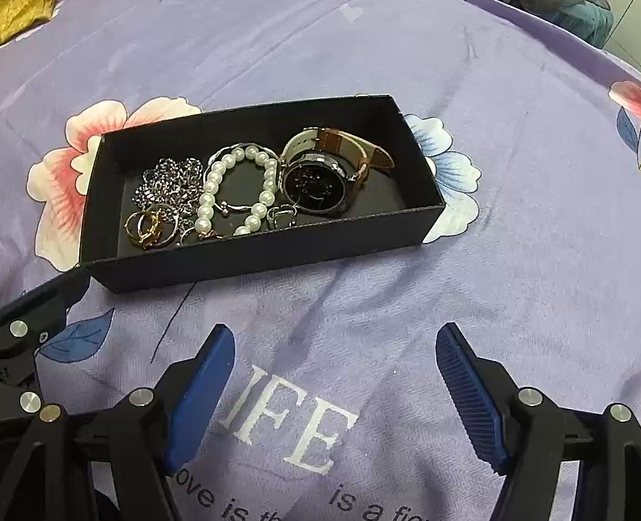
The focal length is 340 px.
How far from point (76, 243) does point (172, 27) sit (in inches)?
10.44

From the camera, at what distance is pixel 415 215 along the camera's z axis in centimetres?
17.3

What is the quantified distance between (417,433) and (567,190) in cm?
22.3

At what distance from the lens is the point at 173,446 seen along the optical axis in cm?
6.9

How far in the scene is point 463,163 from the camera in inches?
9.28

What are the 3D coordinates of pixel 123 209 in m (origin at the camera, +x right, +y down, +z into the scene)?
(-0.133, -0.032, 0.202)

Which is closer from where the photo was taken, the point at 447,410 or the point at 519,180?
the point at 447,410

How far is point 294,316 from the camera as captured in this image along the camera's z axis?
184 mm

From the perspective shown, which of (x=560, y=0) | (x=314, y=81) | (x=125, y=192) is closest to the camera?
(x=125, y=192)

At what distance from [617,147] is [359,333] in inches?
13.41

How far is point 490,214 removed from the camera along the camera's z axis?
21.5cm

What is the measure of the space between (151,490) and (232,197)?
18.4 centimetres

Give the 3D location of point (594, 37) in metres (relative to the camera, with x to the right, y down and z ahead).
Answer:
(0.659, -0.525, 0.488)

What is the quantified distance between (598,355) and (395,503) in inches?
6.36

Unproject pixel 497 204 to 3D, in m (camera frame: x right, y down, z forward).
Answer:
(0.126, -0.039, 0.219)

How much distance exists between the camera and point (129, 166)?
0.206m

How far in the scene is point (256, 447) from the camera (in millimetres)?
154

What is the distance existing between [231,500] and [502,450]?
14.1 cm

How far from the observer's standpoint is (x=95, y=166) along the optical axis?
0.552ft

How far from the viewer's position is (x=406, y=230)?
184 millimetres

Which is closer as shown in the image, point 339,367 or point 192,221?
point 339,367

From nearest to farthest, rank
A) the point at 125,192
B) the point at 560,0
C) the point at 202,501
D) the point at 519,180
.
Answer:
the point at 202,501, the point at 125,192, the point at 519,180, the point at 560,0

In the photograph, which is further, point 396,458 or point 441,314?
point 441,314
